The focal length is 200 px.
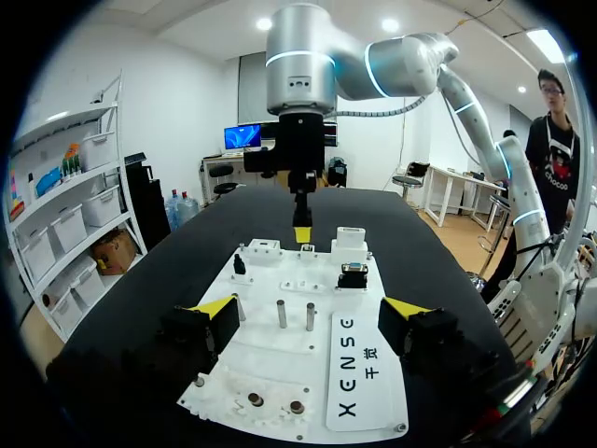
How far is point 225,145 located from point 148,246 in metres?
1.906

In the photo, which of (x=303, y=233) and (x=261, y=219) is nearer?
(x=303, y=233)

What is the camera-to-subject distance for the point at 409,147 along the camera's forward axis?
7.803 feet

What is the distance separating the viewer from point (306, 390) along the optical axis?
130mm

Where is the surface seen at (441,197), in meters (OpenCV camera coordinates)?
(2.027, -0.464, 2.449)

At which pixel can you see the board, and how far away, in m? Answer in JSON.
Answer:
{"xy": [281, 383], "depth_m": 0.137}

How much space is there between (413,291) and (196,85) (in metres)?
2.851

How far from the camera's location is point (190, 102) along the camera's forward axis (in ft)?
5.635

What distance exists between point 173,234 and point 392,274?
1.631 ft

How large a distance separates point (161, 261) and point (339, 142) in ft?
8.841

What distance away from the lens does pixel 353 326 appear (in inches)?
7.99

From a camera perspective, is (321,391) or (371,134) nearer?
(321,391)

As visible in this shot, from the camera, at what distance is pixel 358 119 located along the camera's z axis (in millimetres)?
2360

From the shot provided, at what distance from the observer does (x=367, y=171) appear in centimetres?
264.4

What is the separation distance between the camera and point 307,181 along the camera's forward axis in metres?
0.241

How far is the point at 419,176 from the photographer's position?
1824 mm

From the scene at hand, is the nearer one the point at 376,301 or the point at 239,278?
the point at 376,301

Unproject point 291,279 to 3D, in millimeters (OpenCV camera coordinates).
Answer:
(-24, 76, 285)
